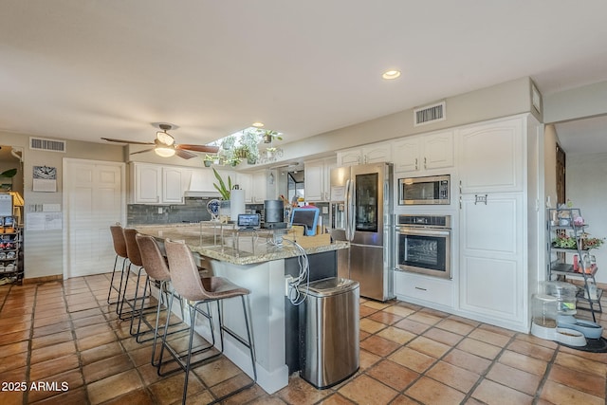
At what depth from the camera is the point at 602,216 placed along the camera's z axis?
16.5ft

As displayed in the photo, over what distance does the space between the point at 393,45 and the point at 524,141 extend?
5.44ft

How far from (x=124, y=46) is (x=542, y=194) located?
13.7 ft

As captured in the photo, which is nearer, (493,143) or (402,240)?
(493,143)

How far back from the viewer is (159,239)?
3146mm

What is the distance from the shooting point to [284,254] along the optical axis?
1.93 m

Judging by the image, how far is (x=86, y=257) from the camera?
540 cm

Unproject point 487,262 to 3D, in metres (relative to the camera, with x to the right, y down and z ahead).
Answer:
(1.90, 0.61, 3.04)

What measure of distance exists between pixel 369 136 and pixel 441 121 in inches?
38.1

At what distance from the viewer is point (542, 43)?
2.20 m

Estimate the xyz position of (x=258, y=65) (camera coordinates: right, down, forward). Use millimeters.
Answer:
(-387, -1172, 2531)

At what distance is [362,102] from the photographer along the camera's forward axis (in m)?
3.40

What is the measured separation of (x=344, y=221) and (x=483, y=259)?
172 cm

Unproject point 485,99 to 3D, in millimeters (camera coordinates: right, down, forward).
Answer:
(1847, -1051, 3000)

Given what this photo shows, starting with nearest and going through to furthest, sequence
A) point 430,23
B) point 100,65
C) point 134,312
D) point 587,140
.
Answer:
point 430,23 → point 100,65 → point 134,312 → point 587,140

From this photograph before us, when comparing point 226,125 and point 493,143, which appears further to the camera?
point 226,125

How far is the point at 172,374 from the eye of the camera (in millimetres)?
2139

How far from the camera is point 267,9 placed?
1804mm

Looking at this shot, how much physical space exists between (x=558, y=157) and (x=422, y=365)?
4483 mm

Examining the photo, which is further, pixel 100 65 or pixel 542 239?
pixel 542 239

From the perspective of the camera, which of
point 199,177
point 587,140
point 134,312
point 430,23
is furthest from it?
point 199,177

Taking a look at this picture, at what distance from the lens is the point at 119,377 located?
210cm

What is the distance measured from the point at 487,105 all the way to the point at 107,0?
10.7 ft
